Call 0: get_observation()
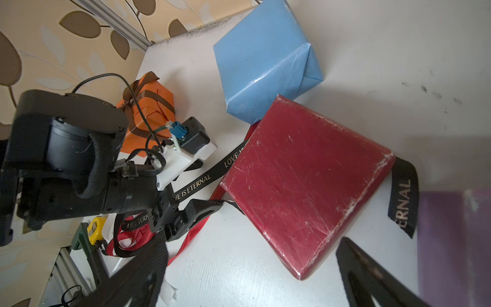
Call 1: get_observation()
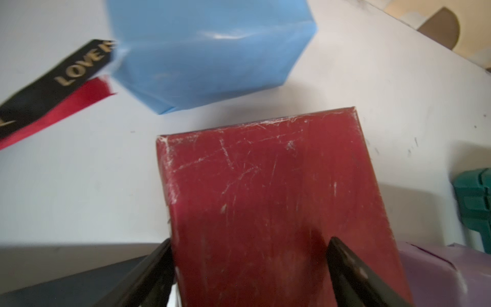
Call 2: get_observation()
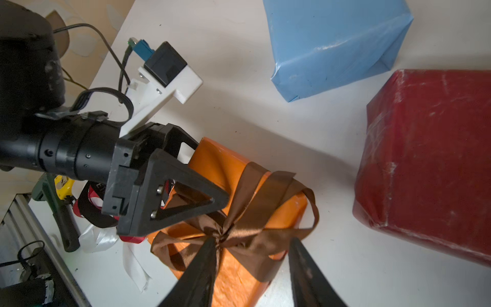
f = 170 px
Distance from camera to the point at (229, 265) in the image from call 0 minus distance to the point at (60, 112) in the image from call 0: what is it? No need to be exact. 5 inches
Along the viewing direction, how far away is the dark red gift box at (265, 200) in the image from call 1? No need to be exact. 3 inches
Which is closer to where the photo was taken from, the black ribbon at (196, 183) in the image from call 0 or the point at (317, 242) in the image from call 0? the point at (317, 242) in the image from call 0
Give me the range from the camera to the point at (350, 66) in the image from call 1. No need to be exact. 10 inches
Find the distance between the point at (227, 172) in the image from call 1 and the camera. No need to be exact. 3 inches
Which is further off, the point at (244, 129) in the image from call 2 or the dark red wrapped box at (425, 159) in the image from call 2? the point at (244, 129) in the image from call 2
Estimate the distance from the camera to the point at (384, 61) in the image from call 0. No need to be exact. 9 inches
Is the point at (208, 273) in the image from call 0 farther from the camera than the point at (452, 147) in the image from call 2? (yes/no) yes
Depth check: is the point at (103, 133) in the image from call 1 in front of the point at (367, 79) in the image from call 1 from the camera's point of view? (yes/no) yes
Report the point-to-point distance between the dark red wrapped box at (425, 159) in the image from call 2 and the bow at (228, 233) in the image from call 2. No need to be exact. 7 inches
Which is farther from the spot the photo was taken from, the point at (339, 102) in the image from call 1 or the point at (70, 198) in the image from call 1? the point at (339, 102) in the image from call 1
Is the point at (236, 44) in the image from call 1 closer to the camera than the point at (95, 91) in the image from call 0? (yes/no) yes
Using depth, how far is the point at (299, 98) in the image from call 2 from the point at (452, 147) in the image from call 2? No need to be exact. 6 inches
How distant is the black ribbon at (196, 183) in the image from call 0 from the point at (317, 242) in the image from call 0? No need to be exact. 10 inches
